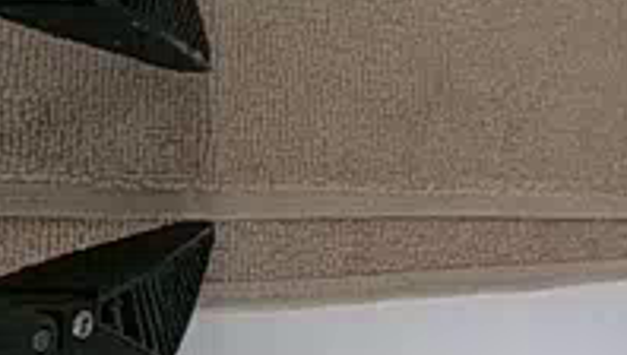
* **depth to the spot at <571, 251> (millimetres):** 273
* **the spot at <258, 1> observed depth (millimetres):** 225
* **greater camera distance (the spot at <552, 299>, the spot at <346, 61>):** spot at <552, 299>
